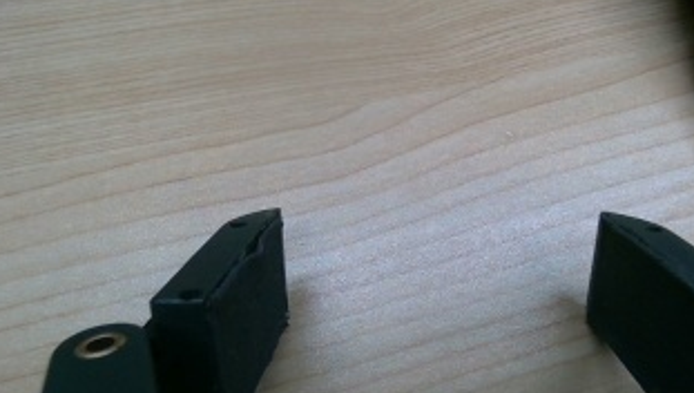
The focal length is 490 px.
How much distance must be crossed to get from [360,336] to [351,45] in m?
0.089

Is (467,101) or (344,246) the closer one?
(344,246)

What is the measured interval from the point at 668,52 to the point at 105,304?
0.167 meters

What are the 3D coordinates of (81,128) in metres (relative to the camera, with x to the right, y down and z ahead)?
(-0.072, -0.018, 0.139)

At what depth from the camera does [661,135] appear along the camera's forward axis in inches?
4.86

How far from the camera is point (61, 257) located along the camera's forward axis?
0.118 m

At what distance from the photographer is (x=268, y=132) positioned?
0.133 meters

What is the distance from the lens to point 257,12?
16.1cm

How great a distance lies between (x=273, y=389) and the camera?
98mm

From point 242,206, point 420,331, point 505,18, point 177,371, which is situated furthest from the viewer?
point 505,18

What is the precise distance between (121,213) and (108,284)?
19mm

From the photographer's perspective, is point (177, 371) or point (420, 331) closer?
point (177, 371)

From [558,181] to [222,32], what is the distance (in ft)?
0.361

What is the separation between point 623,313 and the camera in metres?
0.076

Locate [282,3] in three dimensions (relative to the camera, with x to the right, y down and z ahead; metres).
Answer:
(-0.020, -0.062, 0.162)

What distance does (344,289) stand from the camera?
10.8cm

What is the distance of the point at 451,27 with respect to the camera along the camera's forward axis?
0.150 meters

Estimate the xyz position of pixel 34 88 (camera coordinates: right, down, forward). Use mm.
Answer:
(-89, -31, 149)

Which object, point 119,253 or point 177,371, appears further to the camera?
point 119,253

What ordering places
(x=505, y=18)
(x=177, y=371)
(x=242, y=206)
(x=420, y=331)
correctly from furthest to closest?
(x=505, y=18)
(x=242, y=206)
(x=420, y=331)
(x=177, y=371)

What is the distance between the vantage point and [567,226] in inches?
4.39

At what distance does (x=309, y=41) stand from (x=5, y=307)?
10.4 cm

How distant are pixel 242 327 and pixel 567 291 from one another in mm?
72
